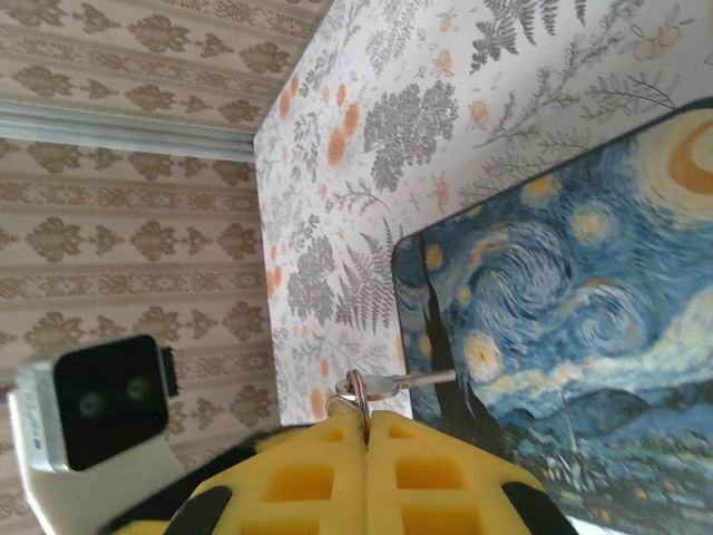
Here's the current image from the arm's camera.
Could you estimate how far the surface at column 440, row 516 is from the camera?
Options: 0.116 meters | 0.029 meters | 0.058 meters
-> 0.058 meters
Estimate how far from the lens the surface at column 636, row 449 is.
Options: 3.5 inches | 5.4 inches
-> 5.4 inches
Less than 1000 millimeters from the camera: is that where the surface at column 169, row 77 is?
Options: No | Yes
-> Yes
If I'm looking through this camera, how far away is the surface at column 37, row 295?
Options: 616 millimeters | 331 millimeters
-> 616 millimeters
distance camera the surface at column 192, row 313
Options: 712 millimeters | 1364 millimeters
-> 712 millimeters
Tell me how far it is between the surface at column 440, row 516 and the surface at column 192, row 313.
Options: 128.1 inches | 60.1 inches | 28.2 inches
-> 28.2 inches
